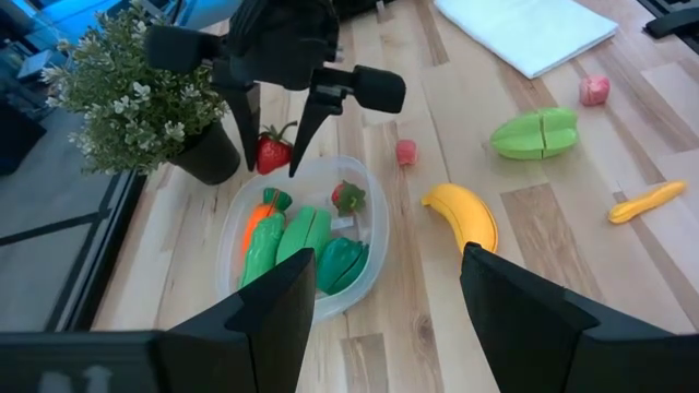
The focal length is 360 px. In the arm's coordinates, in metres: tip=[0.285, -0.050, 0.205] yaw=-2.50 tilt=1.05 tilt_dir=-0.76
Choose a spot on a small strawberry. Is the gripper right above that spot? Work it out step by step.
Small strawberry: at (275, 149)
Going straight down, the gripper lands: below the picture
Offset right in the picture: about -0.102 m
Offset up in the picture: about 0.166 m
Picture right, in the arm's axes = (cos(yaw), sin(yaw)) = (cos(-2.50), sin(-2.50)) = (-0.801, -0.598)
Picture up, in the arm's axes = (-sin(yaw), cos(yaw)) = (0.598, -0.801)
Move = offset right * picture right + offset up * picture up = -0.102 * (-0.801, -0.598) + 0.166 * (0.598, -0.801) = (0.181, -0.072) m
Target = tip + move = (0.285, -0.050) + (0.181, -0.072) = (0.466, -0.122) m
Length of the move = sqrt(0.181^2 + (-0.072)^2) = 0.195 m
Lined up (within 0.02 m)? 0.195 >= 0.02, so no
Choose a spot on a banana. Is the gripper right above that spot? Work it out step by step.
Banana: at (457, 203)
Going straight down, the gripper lands: below the picture
Offset right in the picture: about 0.037 m
Offset up in the picture: about 0.147 m
Picture right, in the arm's axes = (cos(yaw), sin(yaw)) = (cos(-2.50), sin(-2.50)) = (-0.801, -0.598)
Picture up, in the arm's axes = (-sin(yaw), cos(yaw)) = (0.598, -0.801)
Move = offset right * picture right + offset up * picture up = 0.037 * (-0.801, -0.598) + 0.147 * (0.598, -0.801) = (0.058, -0.140) m
Target = tip + move = (0.285, -0.050) + (0.058, -0.140) = (0.343, -0.190) m
Length of the move = sqrt(0.058^2 + (-0.140)^2) = 0.152 m
Lined up (within 0.02 m)? 0.152 >= 0.02, so no
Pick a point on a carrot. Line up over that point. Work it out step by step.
Carrot: at (277, 201)
Going straight down, the gripper lands: below the picture
Offset right in the picture: about -0.146 m
Offset up in the picture: about 0.188 m
Picture right, in the arm's axes = (cos(yaw), sin(yaw)) = (cos(-2.50), sin(-2.50)) = (-0.801, -0.598)
Picture up, in the arm's axes = (-sin(yaw), cos(yaw)) = (0.598, -0.801)
Move = offset right * picture right + offset up * picture up = -0.146 * (-0.801, -0.598) + 0.188 * (0.598, -0.801) = (0.229, -0.063) m
Target = tip + move = (0.285, -0.050) + (0.229, -0.063) = (0.514, -0.113) m
Length of the move = sqrt(0.229^2 + (-0.063)^2) = 0.238 m
Lined up before moving (within 0.02 m)? 0.238 >= 0.02, so no
